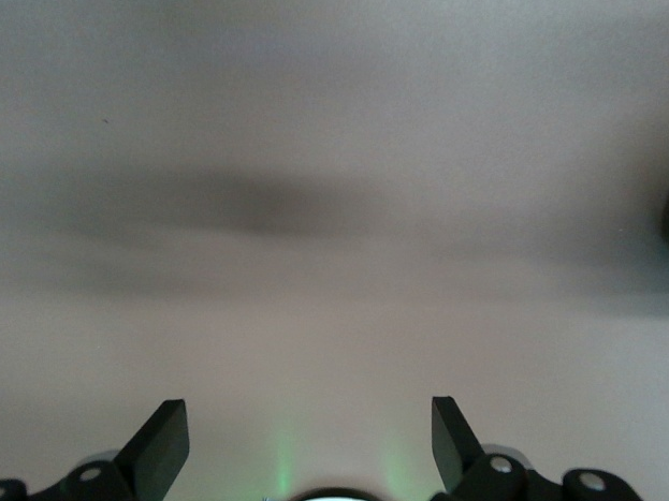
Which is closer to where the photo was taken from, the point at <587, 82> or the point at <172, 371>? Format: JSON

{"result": "point at <587, 82>"}

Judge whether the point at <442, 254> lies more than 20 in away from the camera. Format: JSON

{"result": false}

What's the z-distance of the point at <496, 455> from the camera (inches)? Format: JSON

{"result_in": 4.2}

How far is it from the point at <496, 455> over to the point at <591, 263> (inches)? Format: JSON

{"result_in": 9.3}

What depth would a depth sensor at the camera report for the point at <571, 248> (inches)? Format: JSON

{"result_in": 11.2}

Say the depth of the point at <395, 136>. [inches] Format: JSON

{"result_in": 9.5}

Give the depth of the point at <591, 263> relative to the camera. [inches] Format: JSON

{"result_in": 11.5}

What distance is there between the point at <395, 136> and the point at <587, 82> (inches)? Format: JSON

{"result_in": 4.2}

